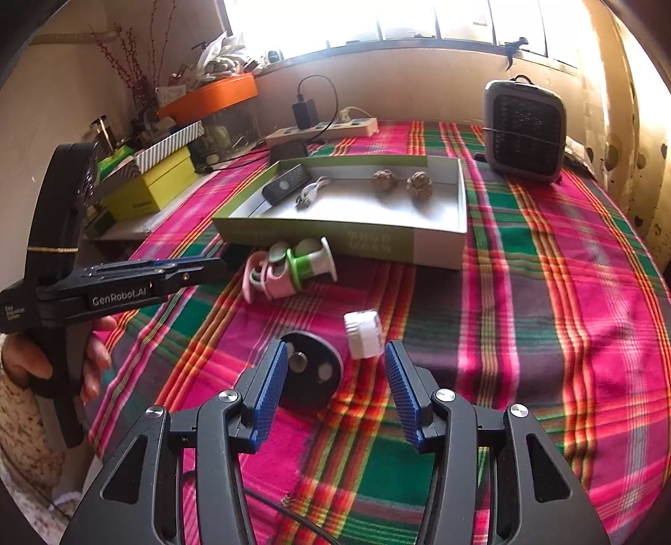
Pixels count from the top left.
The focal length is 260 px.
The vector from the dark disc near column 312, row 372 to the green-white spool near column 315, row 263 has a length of 8.1 cm.
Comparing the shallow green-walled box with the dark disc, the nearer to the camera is the dark disc.
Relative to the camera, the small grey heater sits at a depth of 21.0 cm.
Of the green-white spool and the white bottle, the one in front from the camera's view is the white bottle.
